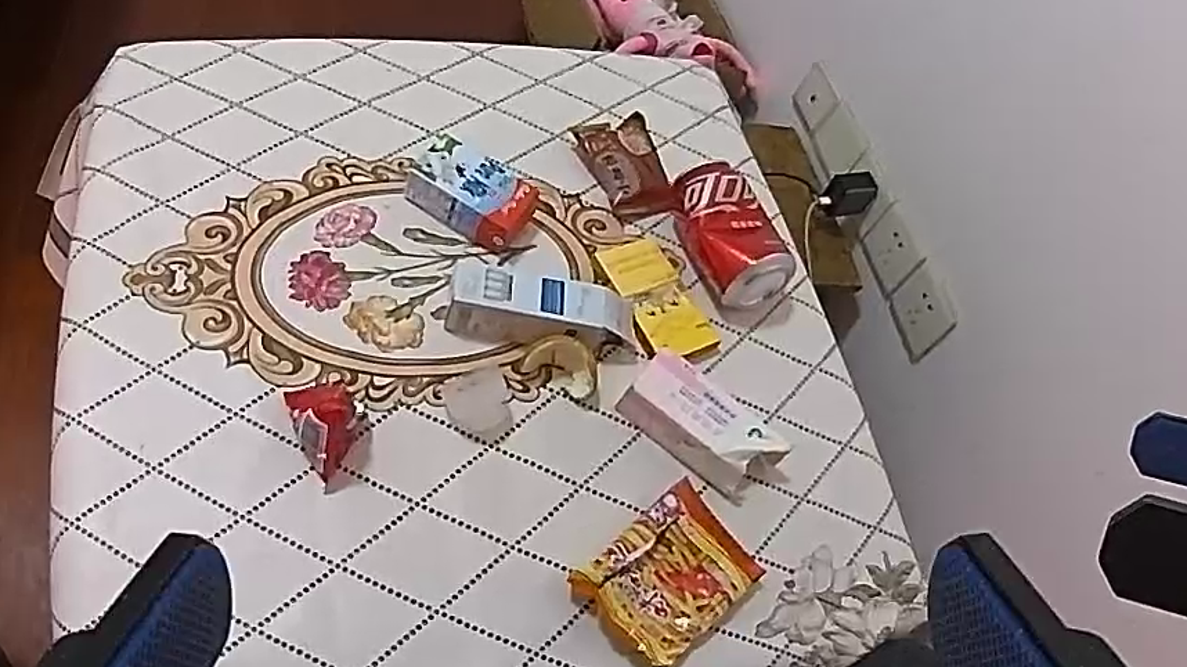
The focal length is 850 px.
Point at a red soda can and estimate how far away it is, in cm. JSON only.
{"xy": [732, 230], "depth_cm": 61.4}
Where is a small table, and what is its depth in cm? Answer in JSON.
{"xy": [238, 462], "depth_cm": 46.2}
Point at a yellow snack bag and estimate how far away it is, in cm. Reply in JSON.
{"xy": [667, 587], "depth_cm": 48.1}
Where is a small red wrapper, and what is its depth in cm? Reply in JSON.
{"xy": [328, 428], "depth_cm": 45.4}
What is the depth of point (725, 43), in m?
1.221
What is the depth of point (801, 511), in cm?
55.3
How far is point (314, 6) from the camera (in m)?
1.335
